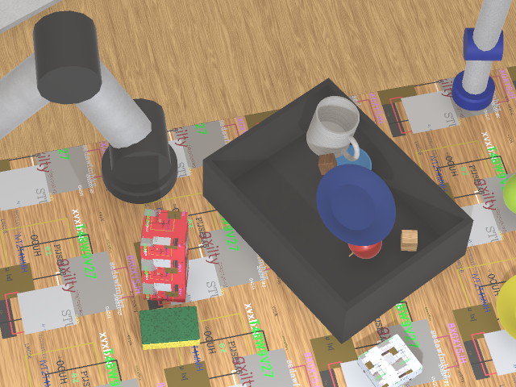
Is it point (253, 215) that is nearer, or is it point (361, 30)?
point (253, 215)

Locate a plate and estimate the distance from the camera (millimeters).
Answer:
(355, 205), 3219 millimeters

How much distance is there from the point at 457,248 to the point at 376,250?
151 mm

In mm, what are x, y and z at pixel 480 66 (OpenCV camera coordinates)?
(420, -239, 3370)

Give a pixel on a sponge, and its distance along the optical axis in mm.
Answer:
[169, 327], 3161 mm

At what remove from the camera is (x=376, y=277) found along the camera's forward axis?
3256 mm

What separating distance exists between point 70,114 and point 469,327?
4.541 feet

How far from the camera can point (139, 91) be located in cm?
427.8

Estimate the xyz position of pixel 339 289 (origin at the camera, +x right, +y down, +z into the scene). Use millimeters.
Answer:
(147, 173, 3241)

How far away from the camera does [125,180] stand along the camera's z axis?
327.5 cm

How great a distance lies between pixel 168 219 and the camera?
308.5 centimetres

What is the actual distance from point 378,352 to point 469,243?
305mm

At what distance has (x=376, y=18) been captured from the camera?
441.9cm

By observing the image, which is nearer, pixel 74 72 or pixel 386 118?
pixel 74 72

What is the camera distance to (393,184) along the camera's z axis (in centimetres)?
334.9

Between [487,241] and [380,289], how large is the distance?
293 mm

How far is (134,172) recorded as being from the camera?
3.26m

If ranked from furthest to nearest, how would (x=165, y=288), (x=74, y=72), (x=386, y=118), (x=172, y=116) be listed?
(x=172, y=116) > (x=386, y=118) > (x=165, y=288) > (x=74, y=72)

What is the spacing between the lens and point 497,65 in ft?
14.27
